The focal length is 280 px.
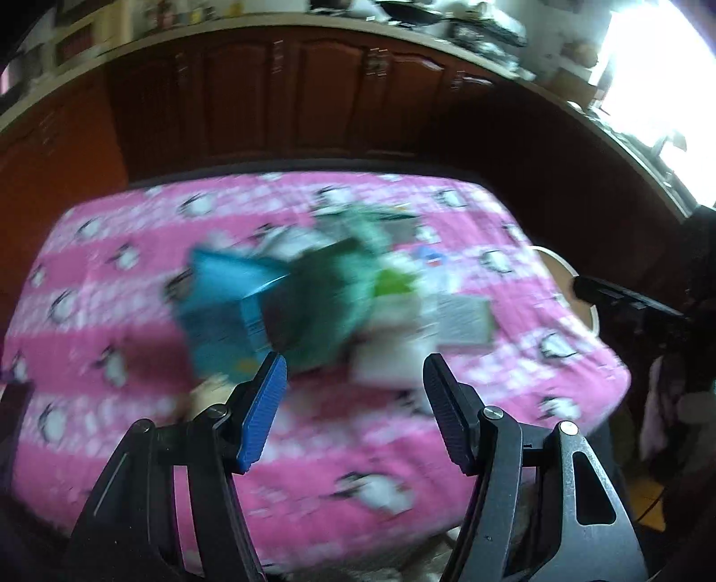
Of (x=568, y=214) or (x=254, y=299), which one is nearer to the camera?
(x=254, y=299)

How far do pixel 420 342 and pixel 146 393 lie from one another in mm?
242

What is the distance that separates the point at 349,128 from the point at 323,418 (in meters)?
1.29

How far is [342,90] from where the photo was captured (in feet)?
3.17

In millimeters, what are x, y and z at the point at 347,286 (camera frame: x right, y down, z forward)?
(-5, -5, 193)

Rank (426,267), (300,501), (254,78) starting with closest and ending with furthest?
(300,501), (426,267), (254,78)

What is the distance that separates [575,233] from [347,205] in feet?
3.92

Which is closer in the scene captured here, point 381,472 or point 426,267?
point 381,472

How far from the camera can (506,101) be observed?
1091 millimetres

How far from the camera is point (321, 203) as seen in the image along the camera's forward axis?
354 millimetres

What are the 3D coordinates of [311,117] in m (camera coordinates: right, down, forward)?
(-0.193, -0.792, 1.050)

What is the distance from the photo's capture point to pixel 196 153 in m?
1.00

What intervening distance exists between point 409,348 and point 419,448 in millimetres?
80

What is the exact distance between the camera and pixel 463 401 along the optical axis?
0.08 m

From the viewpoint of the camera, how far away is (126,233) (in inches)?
10.54

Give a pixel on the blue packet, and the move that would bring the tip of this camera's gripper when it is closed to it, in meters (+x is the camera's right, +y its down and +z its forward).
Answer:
[223,300], offset (-0.090, -0.030, 0.045)

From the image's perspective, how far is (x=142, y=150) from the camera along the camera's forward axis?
33.72 inches

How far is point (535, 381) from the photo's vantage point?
238 millimetres
